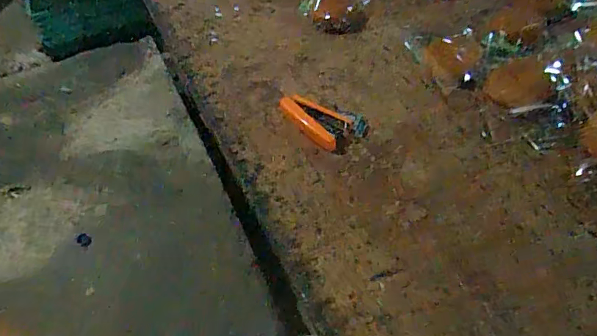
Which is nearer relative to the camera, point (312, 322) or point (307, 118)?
point (312, 322)

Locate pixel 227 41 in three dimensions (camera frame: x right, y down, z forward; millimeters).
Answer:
(-111, -199, 707)

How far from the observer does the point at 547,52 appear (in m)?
0.545

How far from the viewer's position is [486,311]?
408mm

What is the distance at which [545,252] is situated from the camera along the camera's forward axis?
1.439ft

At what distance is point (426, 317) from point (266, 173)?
22.9cm

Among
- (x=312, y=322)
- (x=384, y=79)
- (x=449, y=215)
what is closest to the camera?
(x=312, y=322)

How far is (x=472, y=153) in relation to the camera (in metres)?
0.528

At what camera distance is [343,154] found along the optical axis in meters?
0.538

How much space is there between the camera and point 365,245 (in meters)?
0.459

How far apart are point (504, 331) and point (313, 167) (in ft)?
0.830

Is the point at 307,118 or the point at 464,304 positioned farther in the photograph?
the point at 307,118

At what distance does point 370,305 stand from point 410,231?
0.093 metres

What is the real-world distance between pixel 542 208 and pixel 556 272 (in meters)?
0.074

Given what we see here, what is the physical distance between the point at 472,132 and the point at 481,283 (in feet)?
0.650

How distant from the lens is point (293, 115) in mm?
566

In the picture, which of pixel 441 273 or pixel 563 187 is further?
pixel 563 187

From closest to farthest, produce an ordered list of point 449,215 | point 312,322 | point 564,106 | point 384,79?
1. point 312,322
2. point 449,215
3. point 564,106
4. point 384,79

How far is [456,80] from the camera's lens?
591 millimetres

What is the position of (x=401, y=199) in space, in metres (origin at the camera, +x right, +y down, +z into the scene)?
(0.114, 0.035, 0.495)

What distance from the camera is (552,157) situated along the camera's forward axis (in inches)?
19.94

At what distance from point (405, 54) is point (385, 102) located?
0.312 feet

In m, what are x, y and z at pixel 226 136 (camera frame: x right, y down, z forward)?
(-0.091, -0.039, 0.566)
